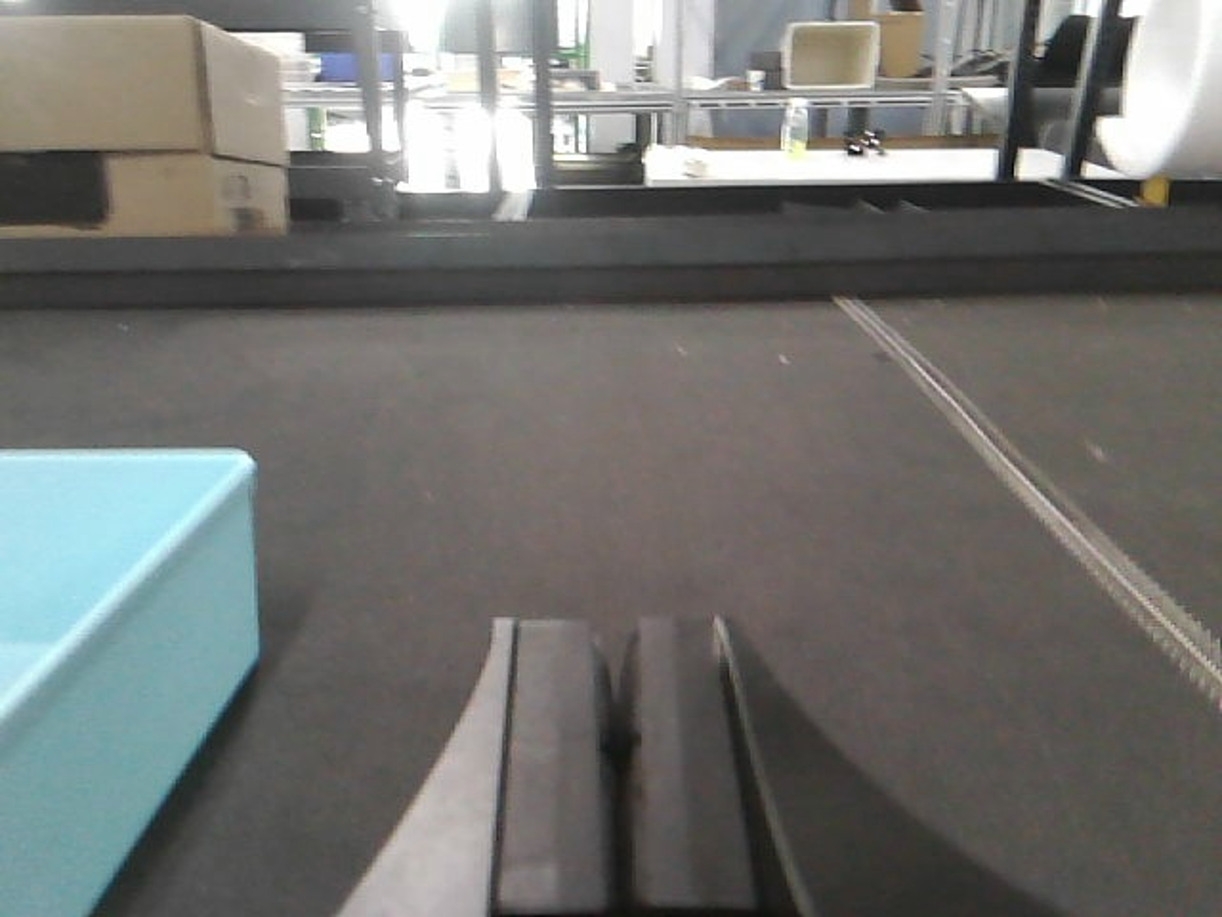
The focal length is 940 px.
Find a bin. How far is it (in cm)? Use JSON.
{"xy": [96, 633], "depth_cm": 30.5}
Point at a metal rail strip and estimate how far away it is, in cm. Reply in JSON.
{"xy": [1041, 505], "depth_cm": 57.6}
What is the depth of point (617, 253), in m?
0.983
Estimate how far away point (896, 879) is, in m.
0.069
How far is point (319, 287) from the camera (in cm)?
100.0
